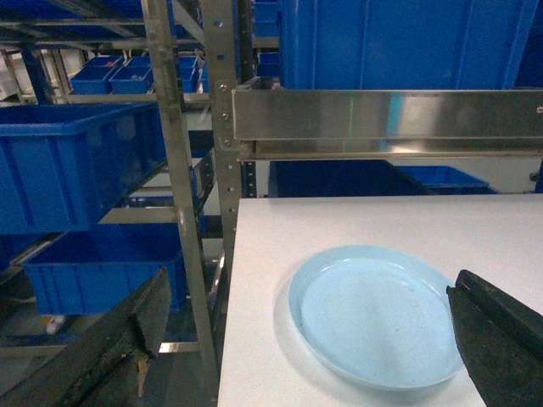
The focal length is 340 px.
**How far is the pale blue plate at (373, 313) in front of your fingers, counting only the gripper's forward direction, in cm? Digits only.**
17.5

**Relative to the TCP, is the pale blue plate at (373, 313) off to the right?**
Yes.

